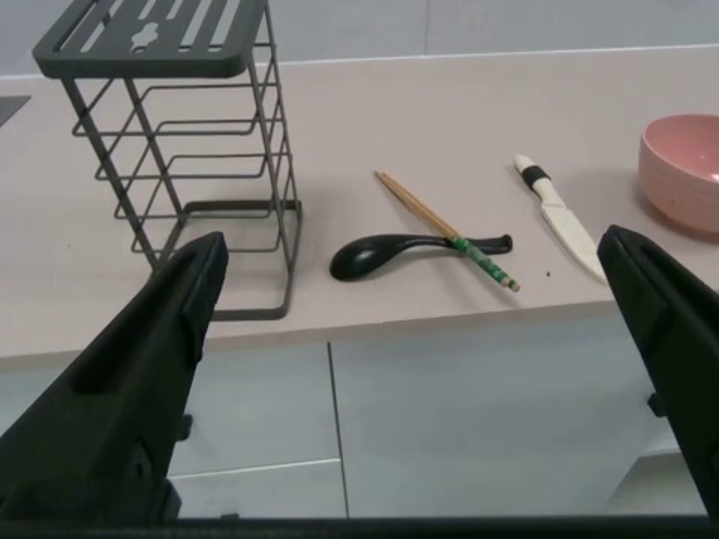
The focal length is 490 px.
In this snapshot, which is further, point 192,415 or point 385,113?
point 385,113

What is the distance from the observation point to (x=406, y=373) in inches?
17.55

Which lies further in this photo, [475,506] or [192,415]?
[475,506]

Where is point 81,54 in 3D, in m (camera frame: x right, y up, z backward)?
(-0.148, 0.115, -0.269)

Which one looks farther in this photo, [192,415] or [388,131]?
[388,131]

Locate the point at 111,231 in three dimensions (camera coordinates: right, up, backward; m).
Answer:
(-0.237, 0.037, -0.482)

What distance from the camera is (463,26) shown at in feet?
2.650

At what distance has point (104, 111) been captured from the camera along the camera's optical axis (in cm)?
68.7

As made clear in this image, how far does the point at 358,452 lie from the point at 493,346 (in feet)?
0.698

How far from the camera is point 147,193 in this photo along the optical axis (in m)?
0.520

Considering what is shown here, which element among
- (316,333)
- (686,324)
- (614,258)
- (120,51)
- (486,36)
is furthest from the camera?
(486,36)

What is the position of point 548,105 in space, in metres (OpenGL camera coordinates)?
(0.267, 0.231, -0.680)

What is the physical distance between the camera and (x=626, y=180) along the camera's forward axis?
527mm

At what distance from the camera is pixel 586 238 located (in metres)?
0.441

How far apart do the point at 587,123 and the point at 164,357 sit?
0.675 metres

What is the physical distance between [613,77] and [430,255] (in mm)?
557

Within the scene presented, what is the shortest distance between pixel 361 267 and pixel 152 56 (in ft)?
0.708

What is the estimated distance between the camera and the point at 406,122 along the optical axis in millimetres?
644

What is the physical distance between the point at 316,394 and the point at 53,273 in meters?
0.255

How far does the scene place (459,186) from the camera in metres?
0.524

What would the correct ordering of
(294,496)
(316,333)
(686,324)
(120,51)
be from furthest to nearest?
(294,496) → (316,333) → (120,51) → (686,324)

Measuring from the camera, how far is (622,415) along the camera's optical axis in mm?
548

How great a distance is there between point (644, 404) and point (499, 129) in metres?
0.374
